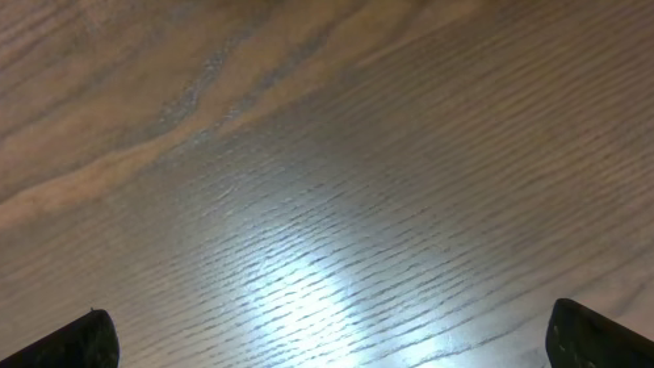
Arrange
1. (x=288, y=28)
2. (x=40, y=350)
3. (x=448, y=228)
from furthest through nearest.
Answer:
1. (x=448, y=228)
2. (x=288, y=28)
3. (x=40, y=350)

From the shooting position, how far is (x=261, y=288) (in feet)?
0.758

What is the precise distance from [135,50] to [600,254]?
25.5 centimetres

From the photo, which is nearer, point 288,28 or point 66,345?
point 66,345

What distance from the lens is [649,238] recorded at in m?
0.219

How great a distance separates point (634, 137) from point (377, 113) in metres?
0.126

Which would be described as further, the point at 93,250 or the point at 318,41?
the point at 93,250

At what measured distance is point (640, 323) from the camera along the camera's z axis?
0.232 metres

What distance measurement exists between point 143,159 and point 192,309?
0.284 ft

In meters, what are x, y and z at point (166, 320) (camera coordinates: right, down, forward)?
(-0.091, 0.077, 0.238)

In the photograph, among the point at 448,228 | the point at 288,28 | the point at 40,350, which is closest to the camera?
the point at 40,350

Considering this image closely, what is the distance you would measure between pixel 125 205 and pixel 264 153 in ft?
0.261

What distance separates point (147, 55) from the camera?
202mm

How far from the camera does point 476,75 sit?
201 millimetres

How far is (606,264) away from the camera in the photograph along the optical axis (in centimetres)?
22.3

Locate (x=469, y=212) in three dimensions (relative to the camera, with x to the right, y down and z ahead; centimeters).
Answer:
(7.2, 1.4, 21.7)

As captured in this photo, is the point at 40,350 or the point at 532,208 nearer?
the point at 40,350

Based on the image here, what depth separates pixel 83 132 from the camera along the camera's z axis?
0.212 m

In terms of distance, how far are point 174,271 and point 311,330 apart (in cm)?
8.2

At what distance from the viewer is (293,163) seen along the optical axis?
21.4 cm

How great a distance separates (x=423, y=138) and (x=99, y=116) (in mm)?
161

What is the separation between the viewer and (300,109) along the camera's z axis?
0.207 m

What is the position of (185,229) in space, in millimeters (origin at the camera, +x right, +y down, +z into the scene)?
(-75, 24, 224)
